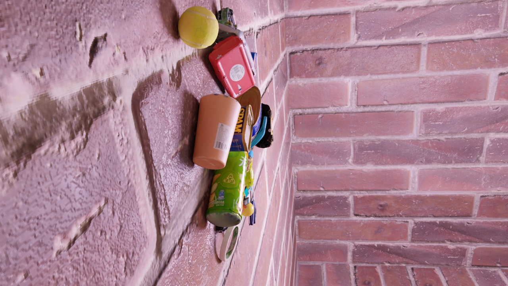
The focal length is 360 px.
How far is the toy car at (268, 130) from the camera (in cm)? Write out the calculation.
Opposite edges: (268, 105), (262, 148)
True size ≈ 14.8 cm
Apparent size = √((268 − 262)² + (148 − 105)²) = 43 px
Distance = focal length × true size / apparent size = 360 × 14.8 / 43 = 123.9 cm
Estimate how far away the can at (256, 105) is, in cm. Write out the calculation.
Opposite edges: (240, 94), (256, 133)
True size ≈ 11.2 cm
Apparent size = √((256 − 240)² + (133 − 94)²) = 42 px
Distance = focal length × true size / apparent size = 360 × 11.2 / 42 = 96.0 cm
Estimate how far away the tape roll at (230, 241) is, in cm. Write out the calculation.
Opposite edges: (234, 226), (223, 261)
True size ≈ 8.3 cm
Apparent size = √((234 − 223)² + (261 − 226)²) = 37 px
Distance = focal length × true size / apparent size = 360 × 8.3 / 37 = 80.8 cm
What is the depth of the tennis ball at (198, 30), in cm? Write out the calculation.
Opposite edges: (197, 6), (197, 48)
True size ≈ 6.9 cm
Apparent size = 48 − 6 = 42 px
Distance = focal length × true size / apparent size = 360 × 6.9 / 42 = 59.1 cm
